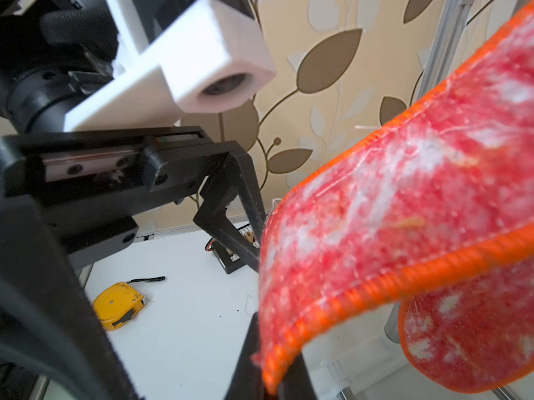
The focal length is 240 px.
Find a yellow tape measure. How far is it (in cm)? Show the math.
Location: (117, 304)
Edges: (118, 282), (140, 310)
Apparent span = sqrt((140 - 118)^2 + (310 - 282)^2) = 36 px
Physical span ≈ 5.5 cm
Depth = focal length * physical span / apparent span = 240 * 5.5 / 36 = 36.7 cm
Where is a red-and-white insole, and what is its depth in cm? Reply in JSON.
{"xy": [424, 220], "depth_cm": 5.8}
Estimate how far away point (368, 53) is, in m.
0.493
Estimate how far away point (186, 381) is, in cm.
29.6
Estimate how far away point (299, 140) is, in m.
0.550
